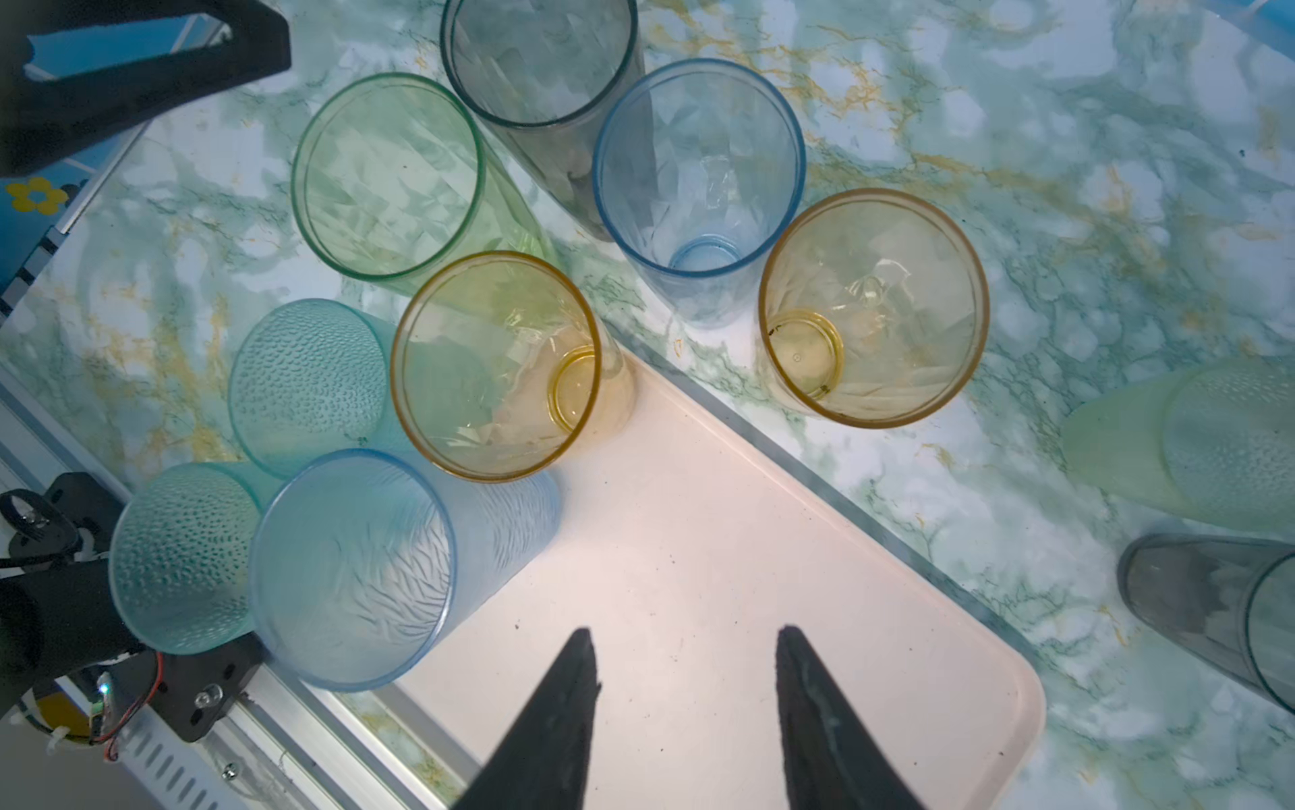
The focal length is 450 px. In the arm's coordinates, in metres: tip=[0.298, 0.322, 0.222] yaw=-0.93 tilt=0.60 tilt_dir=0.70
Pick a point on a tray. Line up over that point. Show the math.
Tray: at (699, 534)
Where the gripper would land: (686, 522)
Error right in the image ≈ 0.009 m
Error up in the image ≈ -0.008 m
Image right, in the arm's axes = (cos(yaw), sin(yaw)) = (cos(-0.93), sin(-0.93)) = (0.598, -0.802)
Image up, in the arm's axes = (-sin(yaw), cos(yaw)) = (0.802, 0.598)
Move = error right * image right + error up * image up = 0.009 * (0.598, -0.802) + (-0.008) * (0.802, 0.598) = (-0.001, -0.012) m
Goal = tip + move = (0.298, 0.322) + (-0.001, -0.012) = (0.297, 0.310) m
Length of the move = sqrt((-0.001)^2 + (-0.012)^2) = 0.012 m
Lined up before moving (within 0.02 m)? 0.012 < 0.02, so yes
